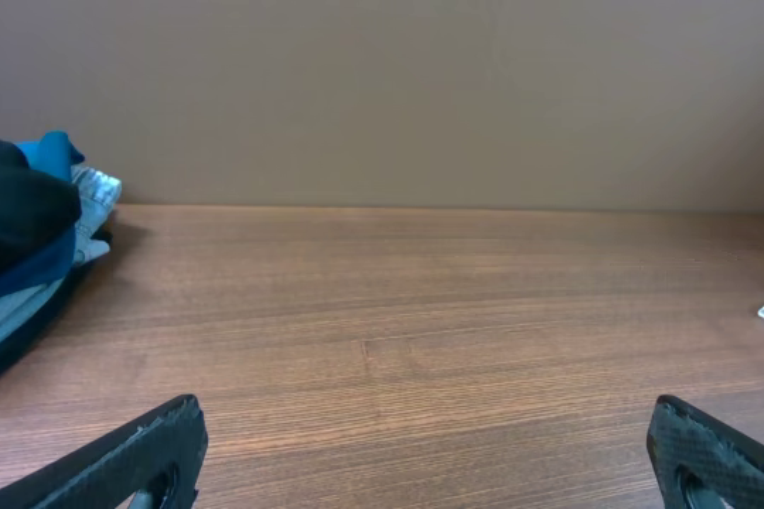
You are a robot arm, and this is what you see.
### How far am I from the black cloth @ 29,204, measured at the fingertips?
A) 37.4cm
B) 96.9cm
C) 60.2cm
A

